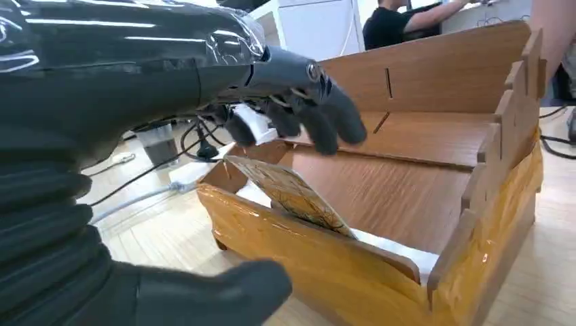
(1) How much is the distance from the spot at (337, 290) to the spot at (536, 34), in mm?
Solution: My estimate is 182 millimetres.
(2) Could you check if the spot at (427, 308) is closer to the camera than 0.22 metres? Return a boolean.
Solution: true
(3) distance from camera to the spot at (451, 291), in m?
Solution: Its depth is about 0.111 metres.
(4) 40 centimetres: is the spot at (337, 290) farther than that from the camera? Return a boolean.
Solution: false
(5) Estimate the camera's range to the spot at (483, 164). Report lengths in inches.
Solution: That's 4.9 inches.
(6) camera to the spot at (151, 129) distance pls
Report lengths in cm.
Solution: Roughly 62.8 centimetres from the viewpoint.
